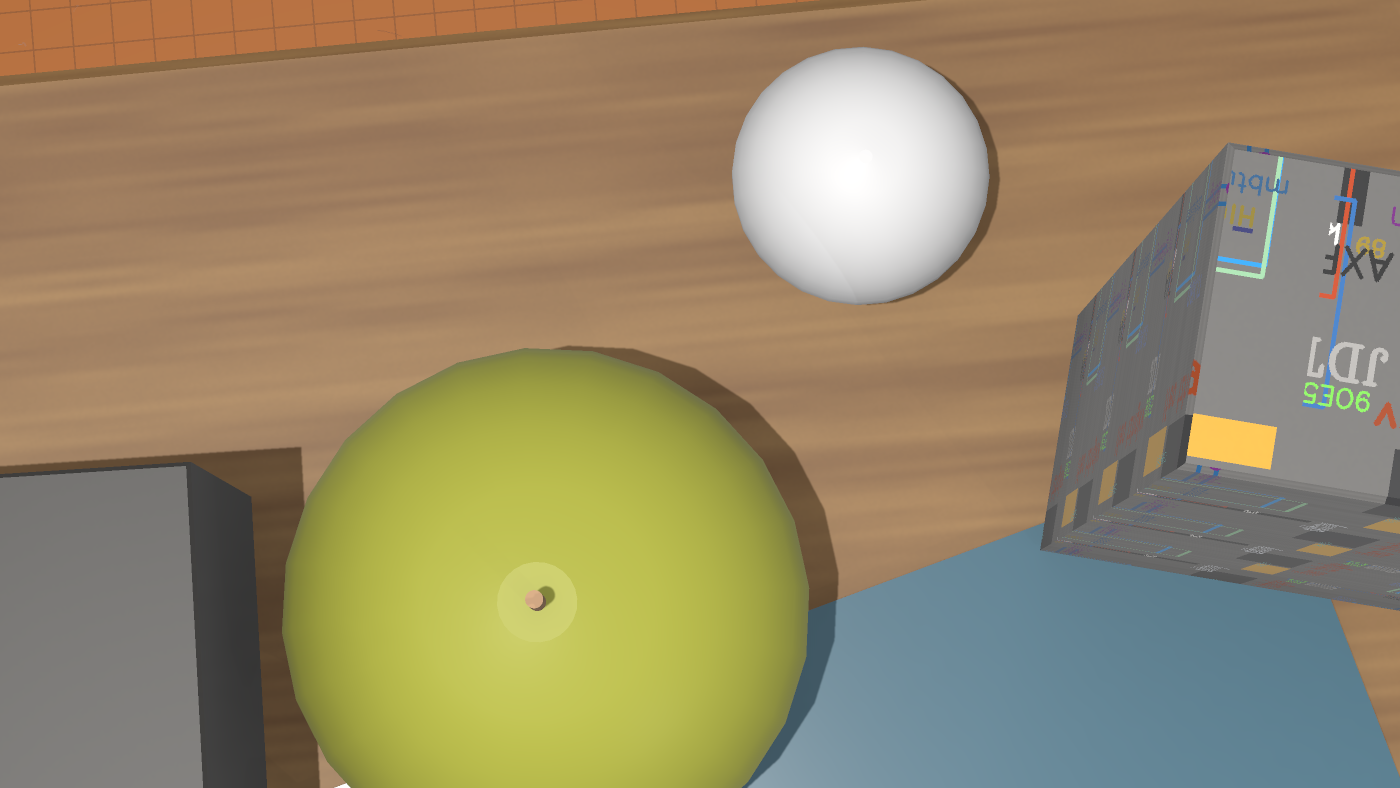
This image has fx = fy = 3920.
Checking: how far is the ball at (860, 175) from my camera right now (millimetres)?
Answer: 588 mm
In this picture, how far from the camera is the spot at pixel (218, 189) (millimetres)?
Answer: 628 mm
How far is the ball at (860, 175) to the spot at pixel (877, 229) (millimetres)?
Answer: 9 mm
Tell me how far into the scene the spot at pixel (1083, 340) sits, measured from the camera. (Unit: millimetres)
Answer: 604 mm
